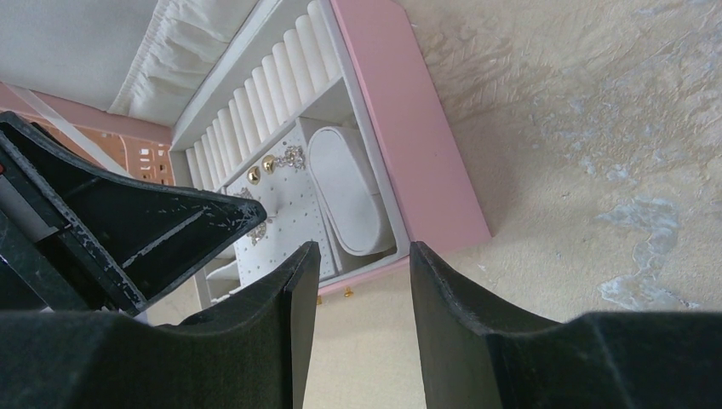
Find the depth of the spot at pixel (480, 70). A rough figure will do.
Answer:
22 cm.
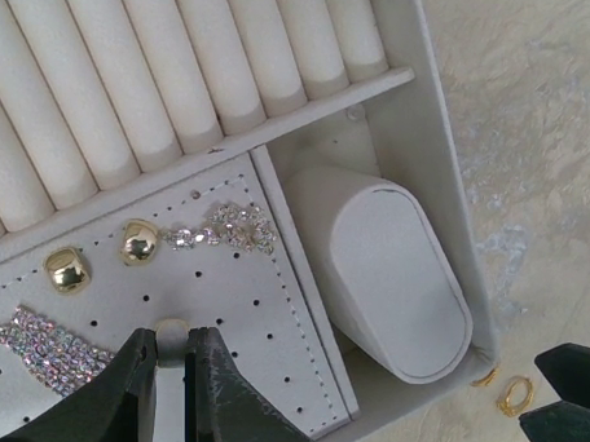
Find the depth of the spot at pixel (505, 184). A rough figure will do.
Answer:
29 cm.
